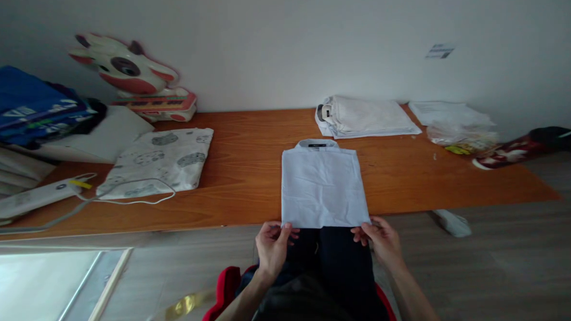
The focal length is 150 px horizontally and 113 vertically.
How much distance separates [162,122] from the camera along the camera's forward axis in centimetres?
66.6

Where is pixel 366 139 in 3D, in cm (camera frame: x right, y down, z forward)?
(30.3, -10.4, 54.0)

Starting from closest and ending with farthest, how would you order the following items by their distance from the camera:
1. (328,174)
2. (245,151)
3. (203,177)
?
(328,174)
(203,177)
(245,151)

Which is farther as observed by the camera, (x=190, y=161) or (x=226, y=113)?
(x=226, y=113)

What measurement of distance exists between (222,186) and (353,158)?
1.370 feet

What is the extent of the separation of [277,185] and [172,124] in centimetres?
57.8

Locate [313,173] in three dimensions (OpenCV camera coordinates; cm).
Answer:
(8.6, 5.2, 44.0)

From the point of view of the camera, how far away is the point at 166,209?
0.427m

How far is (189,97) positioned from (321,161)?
1.919ft

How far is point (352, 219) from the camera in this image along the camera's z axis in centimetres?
35.0

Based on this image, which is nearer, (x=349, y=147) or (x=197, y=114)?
(x=349, y=147)

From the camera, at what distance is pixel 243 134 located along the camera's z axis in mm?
585

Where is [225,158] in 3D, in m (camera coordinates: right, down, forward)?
(-0.198, -0.008, 0.518)

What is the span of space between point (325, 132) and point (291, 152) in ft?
0.611

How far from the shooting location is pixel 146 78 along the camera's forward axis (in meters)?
0.508

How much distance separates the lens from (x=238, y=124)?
0.627 metres

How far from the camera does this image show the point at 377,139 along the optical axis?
1.754ft

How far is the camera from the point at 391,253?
0.960ft

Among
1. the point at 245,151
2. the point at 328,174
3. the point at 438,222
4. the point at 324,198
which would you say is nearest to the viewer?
the point at 324,198

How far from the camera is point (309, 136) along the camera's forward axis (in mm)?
566

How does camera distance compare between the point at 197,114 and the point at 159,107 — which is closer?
the point at 159,107

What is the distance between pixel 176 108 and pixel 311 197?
0.619m

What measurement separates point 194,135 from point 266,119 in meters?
0.280
